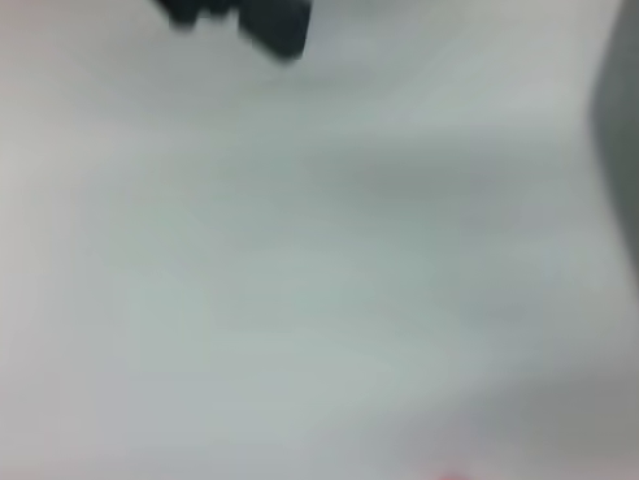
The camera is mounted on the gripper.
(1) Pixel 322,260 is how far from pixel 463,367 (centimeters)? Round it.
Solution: 8
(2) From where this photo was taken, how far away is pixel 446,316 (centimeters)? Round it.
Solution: 35
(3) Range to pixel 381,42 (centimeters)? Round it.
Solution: 44
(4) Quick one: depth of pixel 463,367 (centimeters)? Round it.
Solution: 34
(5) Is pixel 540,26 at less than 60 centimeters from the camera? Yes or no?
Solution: Yes
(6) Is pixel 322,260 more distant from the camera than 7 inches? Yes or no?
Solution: Yes
